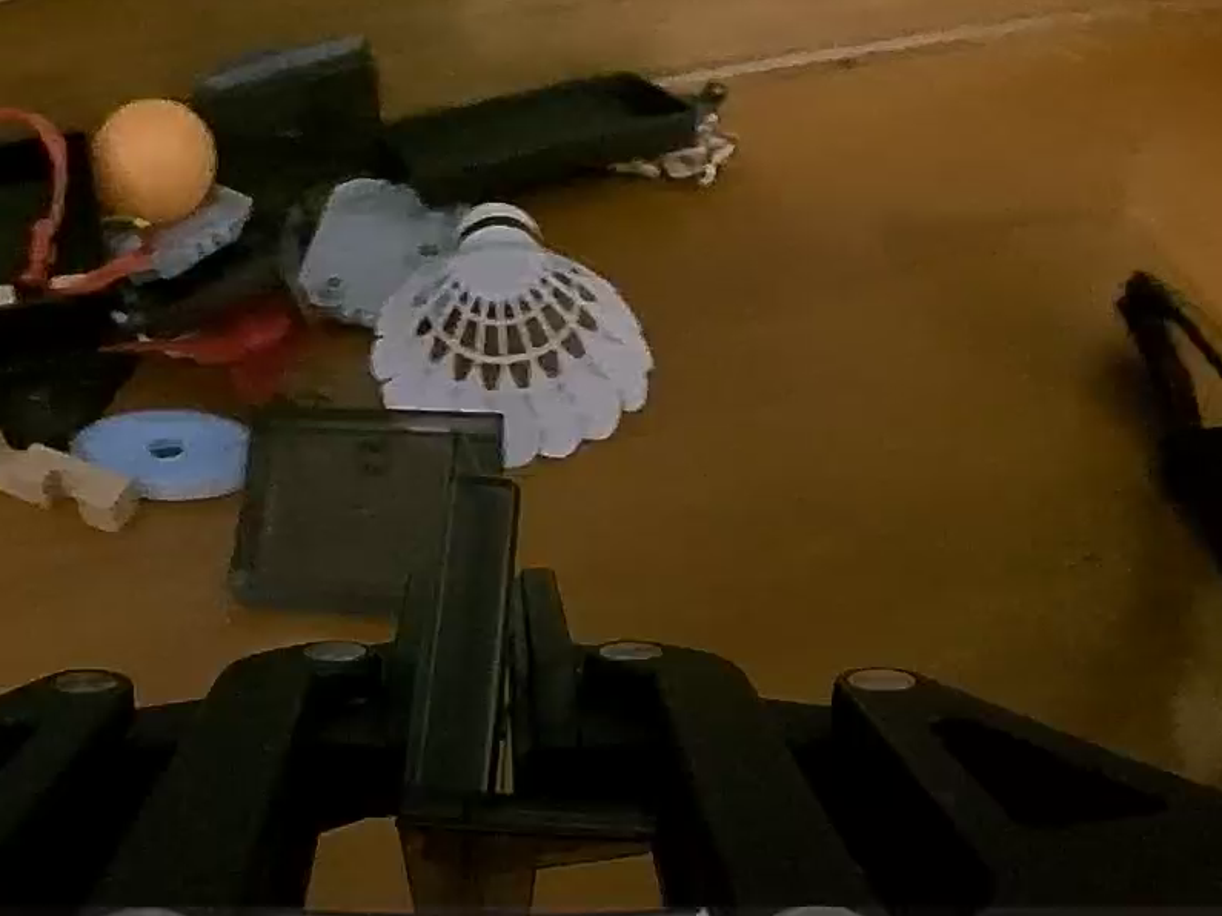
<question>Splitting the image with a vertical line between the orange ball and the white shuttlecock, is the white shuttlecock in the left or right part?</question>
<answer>Right.</answer>
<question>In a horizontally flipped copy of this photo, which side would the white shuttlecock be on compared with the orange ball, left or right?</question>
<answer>Left.</answer>
